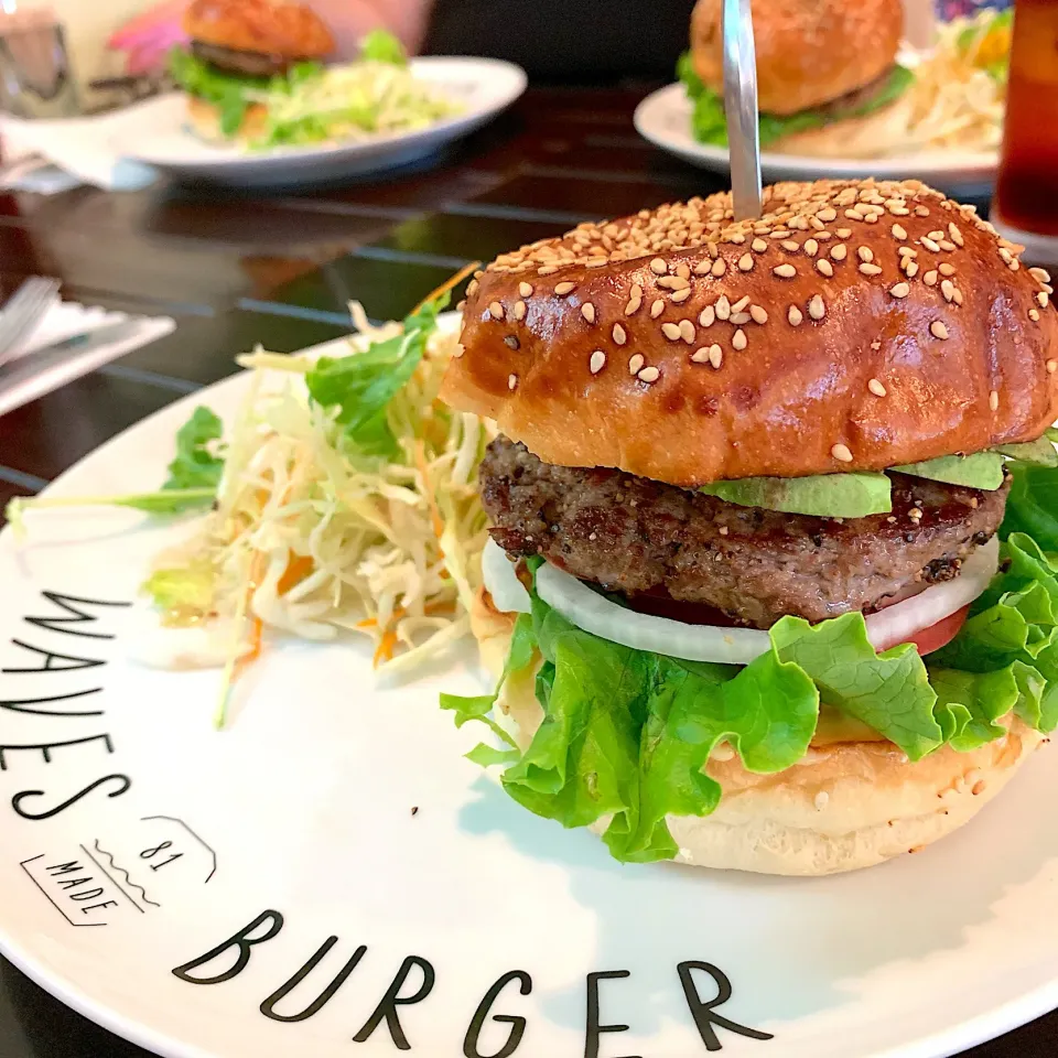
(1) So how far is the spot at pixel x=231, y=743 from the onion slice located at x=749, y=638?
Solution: 5.0 inches
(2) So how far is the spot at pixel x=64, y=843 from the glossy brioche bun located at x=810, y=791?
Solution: 6.2 inches
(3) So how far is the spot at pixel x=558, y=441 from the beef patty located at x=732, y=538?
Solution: 1.6 inches
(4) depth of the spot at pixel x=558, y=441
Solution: 12.0 inches
